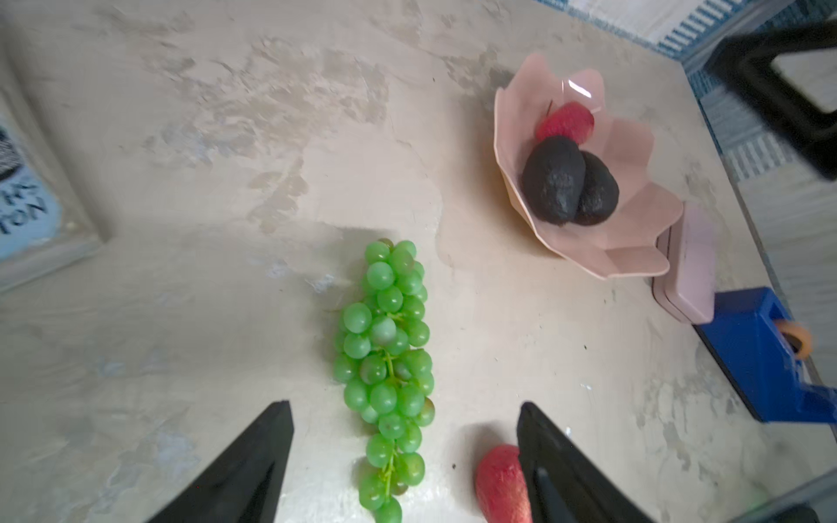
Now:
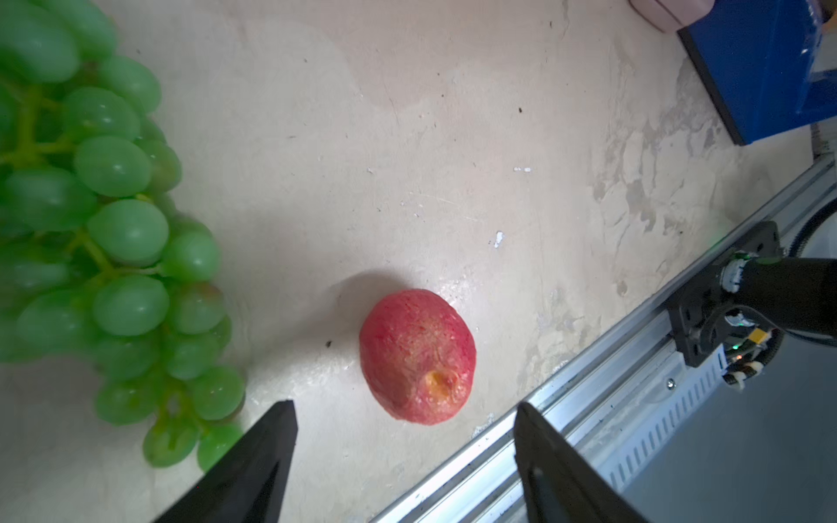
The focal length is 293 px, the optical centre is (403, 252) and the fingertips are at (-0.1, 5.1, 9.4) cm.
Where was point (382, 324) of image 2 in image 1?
[495, 471]
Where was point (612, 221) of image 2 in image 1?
[652, 449]
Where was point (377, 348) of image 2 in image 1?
[490, 486]
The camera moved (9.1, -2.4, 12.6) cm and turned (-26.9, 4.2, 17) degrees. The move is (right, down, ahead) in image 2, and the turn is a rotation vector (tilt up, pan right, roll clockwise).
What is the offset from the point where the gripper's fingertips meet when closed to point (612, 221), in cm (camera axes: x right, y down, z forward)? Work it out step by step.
Same point in image 1: (652, 449)
Lens distortion: small
Without the rotation = (652, 449) rotated by (26.9, -4.2, -17) degrees = (611, 223)
Disparity in y = 223 - 221 = 2 px, too small to triangulate
Depth ≈ 23.9 cm
Right of the camera ≈ 17.2 cm
Down from the camera ≈ -2.4 cm
Offset = (right, down, depth) - fingertips = (17.2, -2.4, 23.9) - (-0.1, 5.1, 9.4) = (17.3, -7.5, 14.5) cm
Would closing now pinch that exact spot? no
